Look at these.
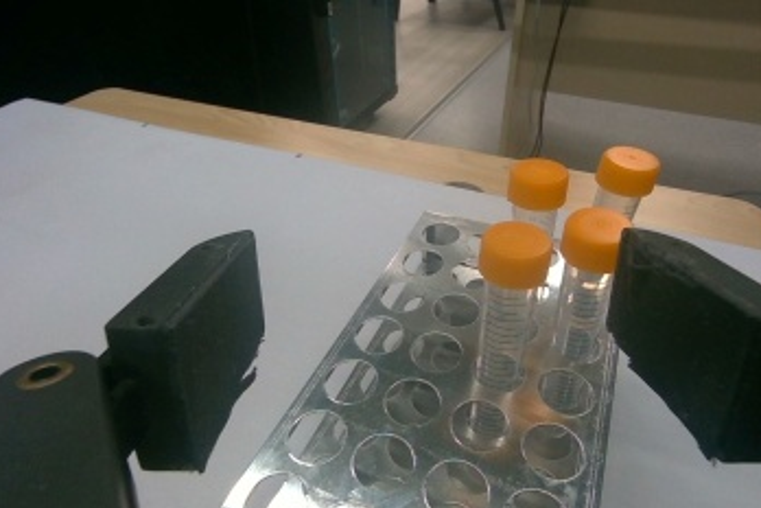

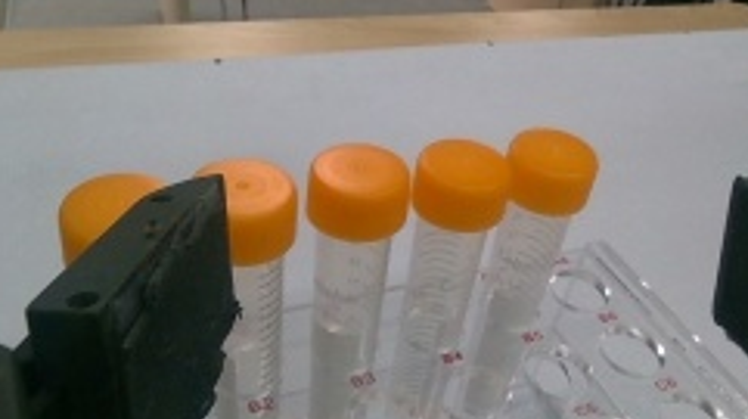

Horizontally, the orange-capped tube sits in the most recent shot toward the left.
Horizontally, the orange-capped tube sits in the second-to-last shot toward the right.
